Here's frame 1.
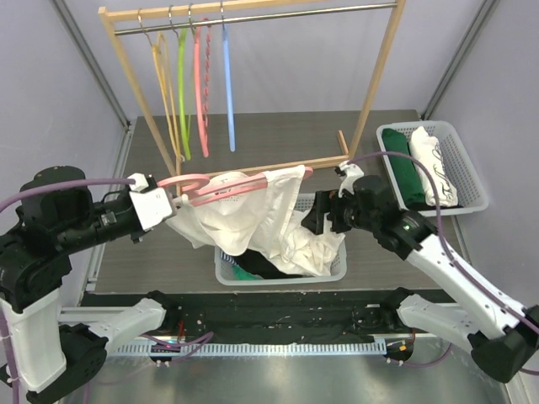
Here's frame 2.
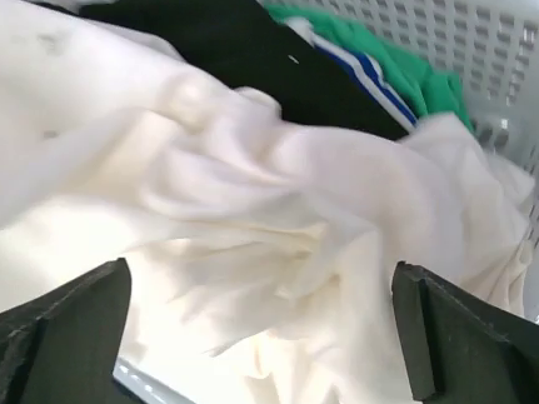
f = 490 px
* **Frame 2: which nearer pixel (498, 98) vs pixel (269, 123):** pixel (269, 123)
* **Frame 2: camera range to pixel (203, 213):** 6.4 inches
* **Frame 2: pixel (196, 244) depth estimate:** 6.7 inches
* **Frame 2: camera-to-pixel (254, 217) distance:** 6.5 inches
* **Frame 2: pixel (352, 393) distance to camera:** 6.9 inches
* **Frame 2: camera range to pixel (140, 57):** 7.2 inches
